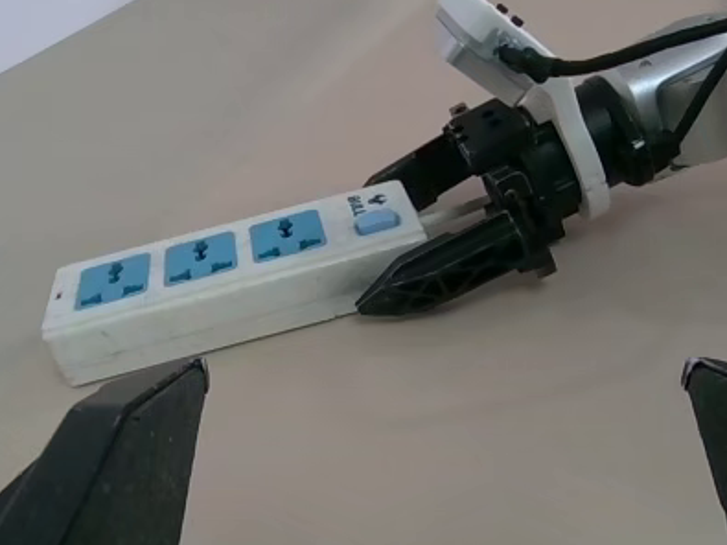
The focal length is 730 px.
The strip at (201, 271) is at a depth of 13 inches.
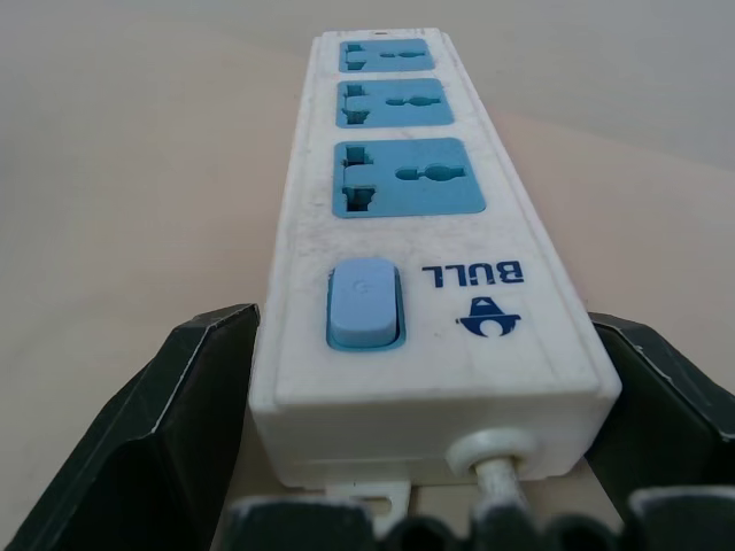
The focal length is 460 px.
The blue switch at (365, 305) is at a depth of 3 inches.
